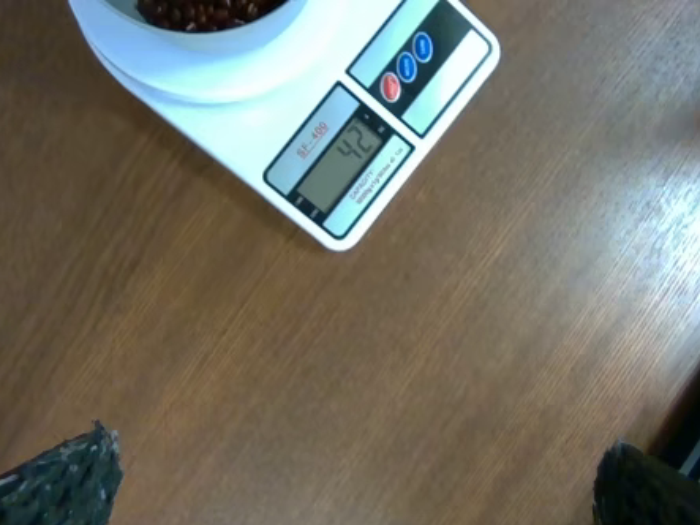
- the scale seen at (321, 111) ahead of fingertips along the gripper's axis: 22 centimeters
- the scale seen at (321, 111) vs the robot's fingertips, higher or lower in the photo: higher
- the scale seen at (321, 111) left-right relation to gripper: left
